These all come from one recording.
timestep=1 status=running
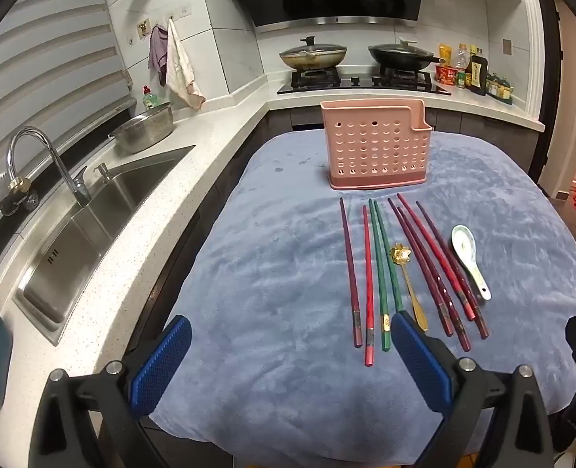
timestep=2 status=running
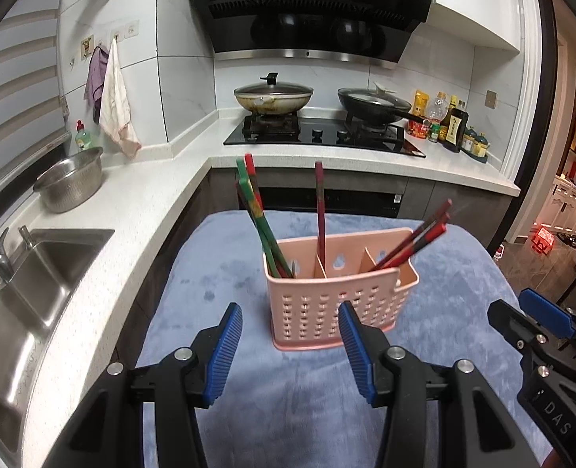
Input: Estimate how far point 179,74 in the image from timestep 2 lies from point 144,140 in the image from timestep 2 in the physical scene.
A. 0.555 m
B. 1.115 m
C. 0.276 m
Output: C.
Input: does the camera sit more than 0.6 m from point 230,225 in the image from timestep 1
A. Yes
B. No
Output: B.
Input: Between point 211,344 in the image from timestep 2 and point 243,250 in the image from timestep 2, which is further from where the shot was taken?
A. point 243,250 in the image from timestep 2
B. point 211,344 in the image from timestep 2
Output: A.
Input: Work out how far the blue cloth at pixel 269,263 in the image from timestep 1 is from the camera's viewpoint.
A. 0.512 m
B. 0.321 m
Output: B.
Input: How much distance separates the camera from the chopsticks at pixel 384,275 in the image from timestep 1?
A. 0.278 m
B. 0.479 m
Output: A.
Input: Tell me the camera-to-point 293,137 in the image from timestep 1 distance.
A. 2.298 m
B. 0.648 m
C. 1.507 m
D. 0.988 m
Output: B.
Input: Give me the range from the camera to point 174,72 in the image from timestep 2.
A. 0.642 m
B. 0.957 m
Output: A.
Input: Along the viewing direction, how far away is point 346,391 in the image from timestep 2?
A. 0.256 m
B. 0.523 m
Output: A.
